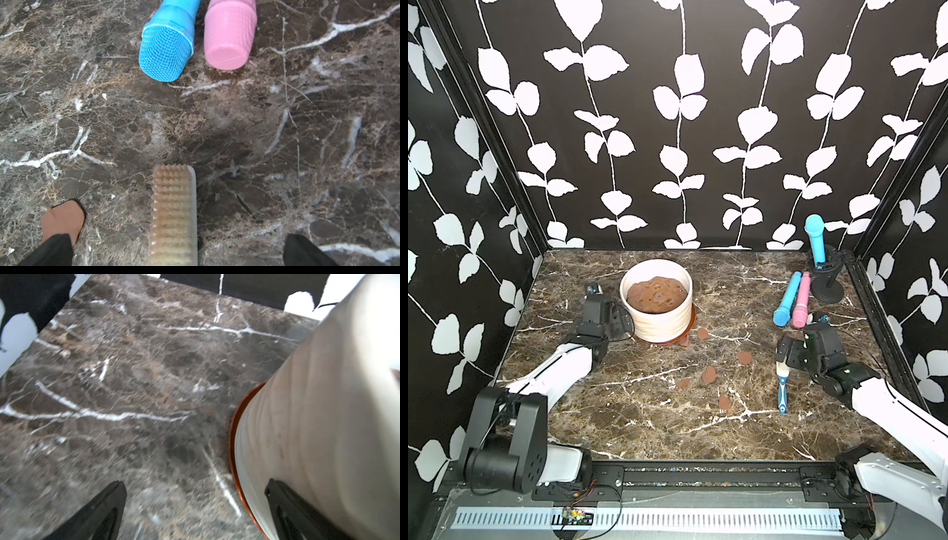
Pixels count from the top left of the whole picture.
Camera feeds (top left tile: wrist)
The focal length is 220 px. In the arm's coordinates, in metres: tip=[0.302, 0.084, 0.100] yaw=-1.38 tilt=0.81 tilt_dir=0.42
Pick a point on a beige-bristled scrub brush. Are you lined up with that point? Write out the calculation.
Beige-bristled scrub brush: pixel (173, 221)
Spot straight below the gripper: (201, 221)
Gap right in the picture ≈ -0.024 m
Gap up in the picture ≈ -0.001 m
Picture right, in the arm's axes = (cos(yaw), sin(yaw)) = (cos(-1.38), sin(-1.38)) = (0.190, -0.982)
Picture up, in the arm's axes = (-sin(yaw), cos(yaw)) = (0.982, 0.190)
Move = gap right × picture right + gap up × picture up = -0.024 × (0.190, -0.982) + (-0.001) × (0.982, 0.190) = (-0.006, 0.023) m
New position = tip + move = (0.302, 0.084) + (-0.006, 0.023) = (0.296, 0.107) m
Length of the move = √((-0.006)² + 0.023²) = 0.024 m
Lined up (within 0.02 m)? 0.024 ≥ 0.02, so no
